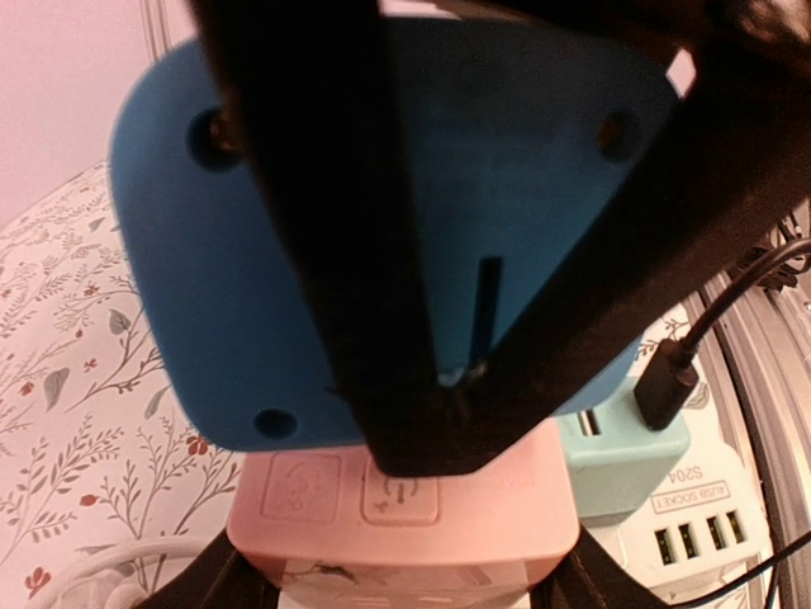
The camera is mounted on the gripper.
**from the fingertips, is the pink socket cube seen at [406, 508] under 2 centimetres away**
no

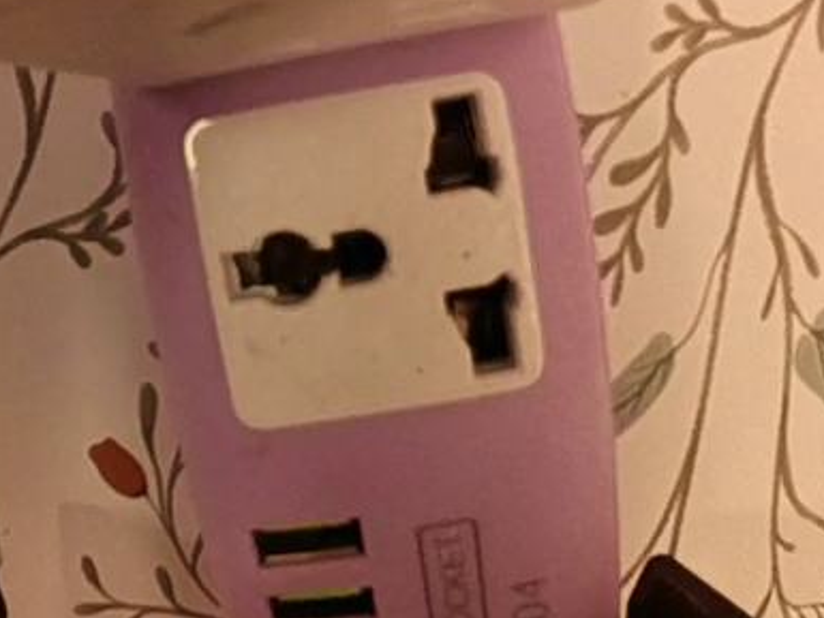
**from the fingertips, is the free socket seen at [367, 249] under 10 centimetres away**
yes

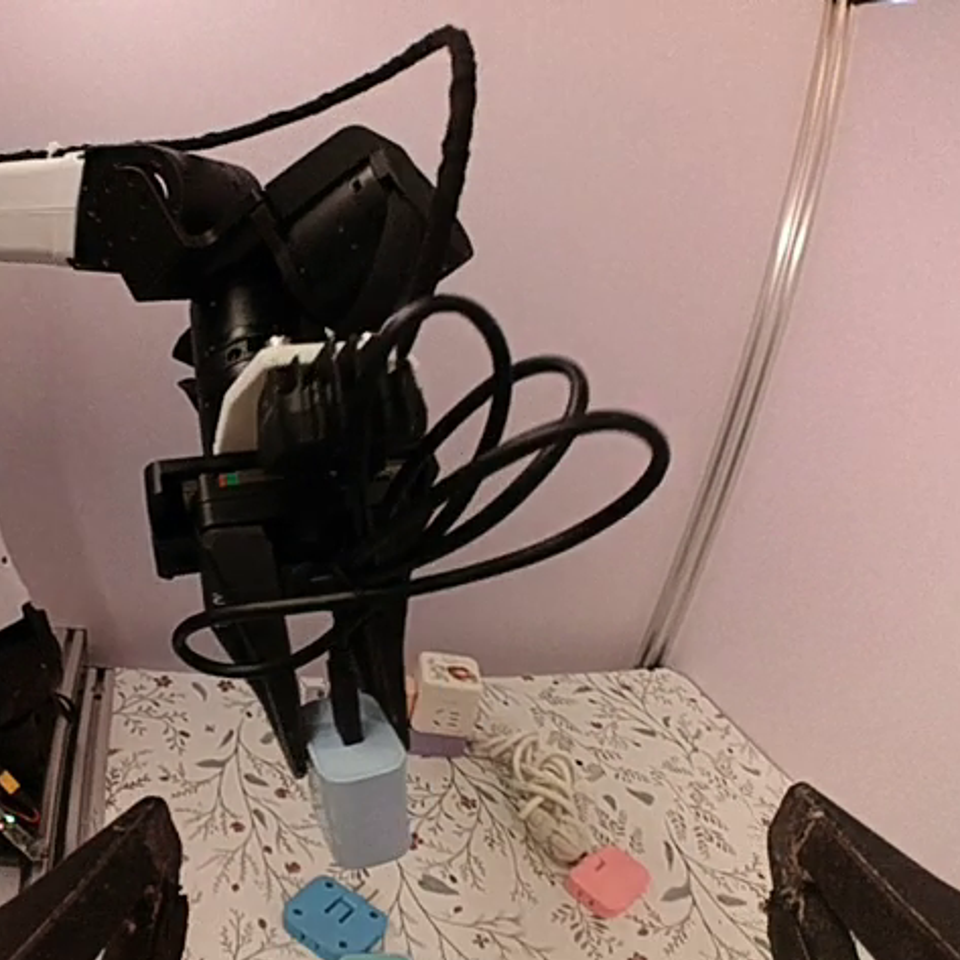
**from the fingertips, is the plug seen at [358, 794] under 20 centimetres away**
yes

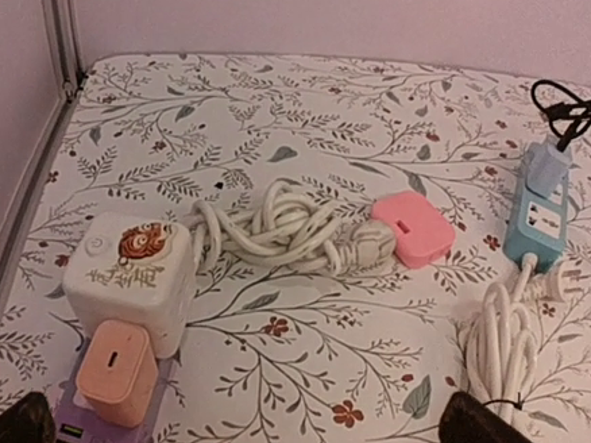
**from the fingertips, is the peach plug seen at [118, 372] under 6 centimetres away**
no

